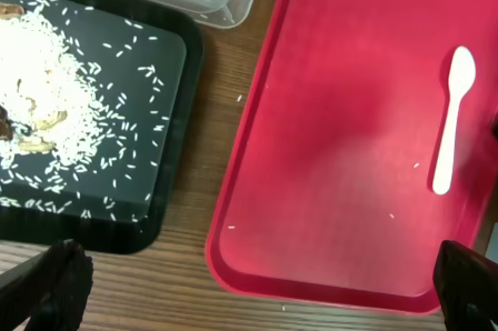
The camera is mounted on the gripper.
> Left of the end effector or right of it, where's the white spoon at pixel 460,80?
Looks like right.
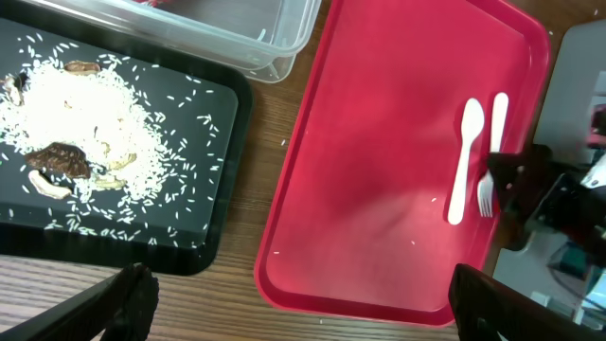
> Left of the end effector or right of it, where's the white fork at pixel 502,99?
Looks like right.
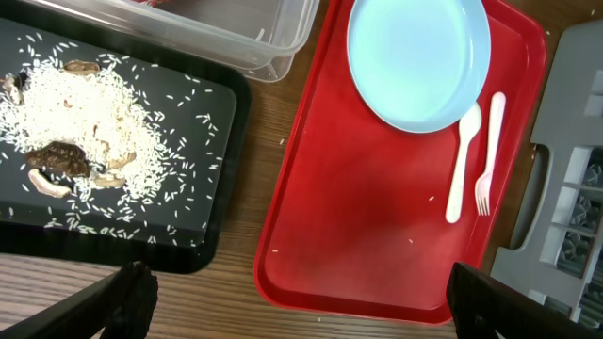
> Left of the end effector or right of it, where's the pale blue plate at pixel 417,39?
Looks like right.
